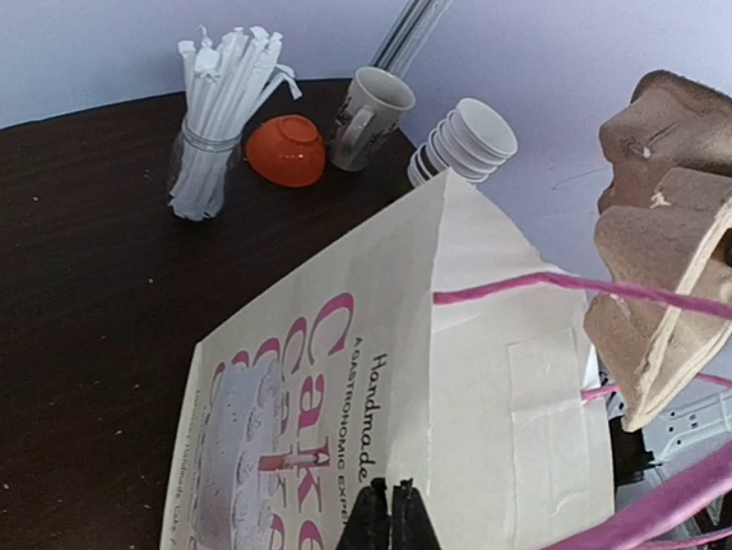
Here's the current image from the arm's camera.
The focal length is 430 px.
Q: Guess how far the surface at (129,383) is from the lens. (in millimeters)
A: 350
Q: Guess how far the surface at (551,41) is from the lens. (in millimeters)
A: 562
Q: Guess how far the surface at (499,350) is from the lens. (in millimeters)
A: 196
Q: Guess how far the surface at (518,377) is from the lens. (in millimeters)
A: 198
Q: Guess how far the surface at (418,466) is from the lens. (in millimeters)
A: 98
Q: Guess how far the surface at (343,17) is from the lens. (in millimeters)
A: 640
